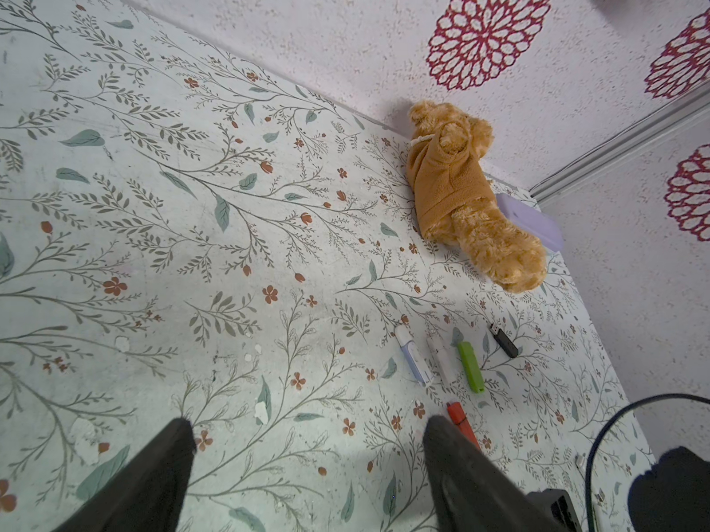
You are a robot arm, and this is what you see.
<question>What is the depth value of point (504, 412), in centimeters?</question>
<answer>43 centimeters.</answer>
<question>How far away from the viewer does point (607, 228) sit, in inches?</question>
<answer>30 inches.</answer>
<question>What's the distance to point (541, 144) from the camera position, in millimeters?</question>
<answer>706 millimeters.</answer>
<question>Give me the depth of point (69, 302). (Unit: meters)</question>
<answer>0.19 meters.</answer>
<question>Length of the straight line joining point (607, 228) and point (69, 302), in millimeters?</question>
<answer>974 millimeters.</answer>
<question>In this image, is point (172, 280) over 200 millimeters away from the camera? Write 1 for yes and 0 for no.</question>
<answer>1</answer>
